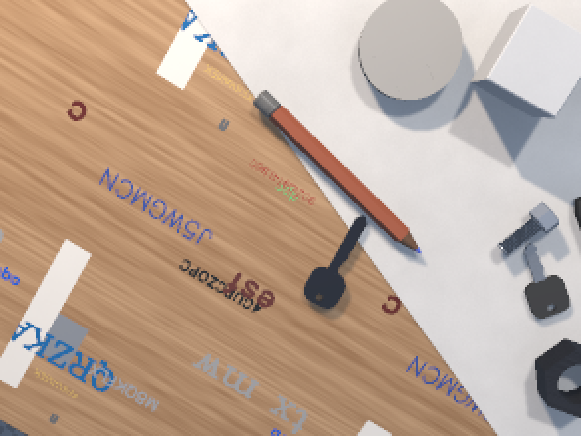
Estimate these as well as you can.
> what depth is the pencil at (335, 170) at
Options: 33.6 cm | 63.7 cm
33.6 cm
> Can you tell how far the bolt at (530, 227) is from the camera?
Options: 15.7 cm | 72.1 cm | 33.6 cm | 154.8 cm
33.6 cm
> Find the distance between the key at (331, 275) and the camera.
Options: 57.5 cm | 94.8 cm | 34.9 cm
34.9 cm
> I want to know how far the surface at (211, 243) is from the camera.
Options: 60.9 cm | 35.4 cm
35.4 cm
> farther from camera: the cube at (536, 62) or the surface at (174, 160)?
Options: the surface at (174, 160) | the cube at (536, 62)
the surface at (174, 160)
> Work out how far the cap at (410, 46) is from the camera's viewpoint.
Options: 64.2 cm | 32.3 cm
32.3 cm
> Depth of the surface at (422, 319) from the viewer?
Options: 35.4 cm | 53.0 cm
35.4 cm
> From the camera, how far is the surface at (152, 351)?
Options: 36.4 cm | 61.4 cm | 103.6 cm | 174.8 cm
36.4 cm
